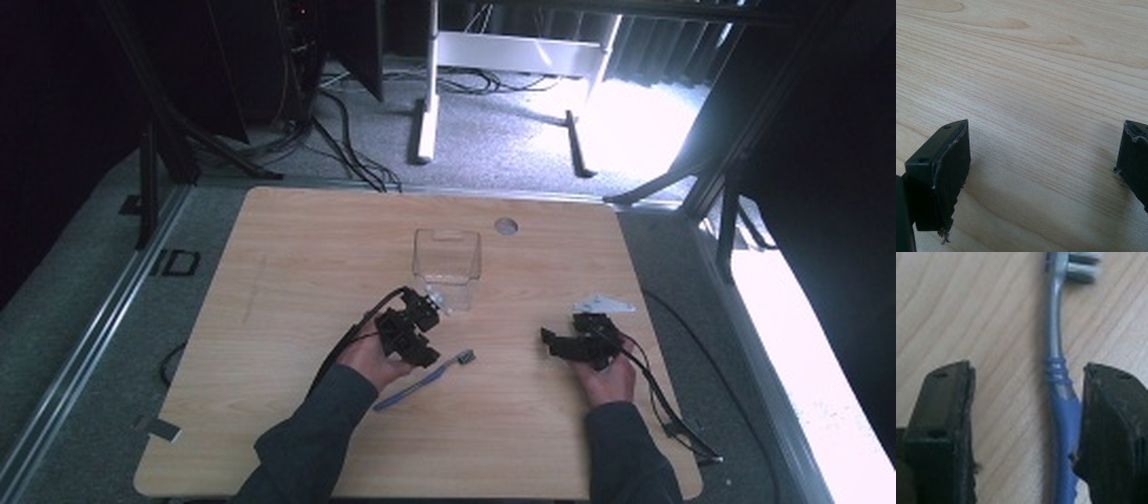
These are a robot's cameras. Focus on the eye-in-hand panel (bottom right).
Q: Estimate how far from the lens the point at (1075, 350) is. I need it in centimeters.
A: 16.6 cm
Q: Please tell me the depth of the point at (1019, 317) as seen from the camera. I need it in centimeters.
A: 16.4 cm
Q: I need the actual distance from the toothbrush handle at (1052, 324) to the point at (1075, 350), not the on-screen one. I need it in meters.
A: 0.014 m
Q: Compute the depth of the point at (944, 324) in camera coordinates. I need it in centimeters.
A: 16.1 cm
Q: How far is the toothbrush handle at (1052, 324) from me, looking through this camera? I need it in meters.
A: 0.158 m
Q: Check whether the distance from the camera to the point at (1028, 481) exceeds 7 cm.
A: yes
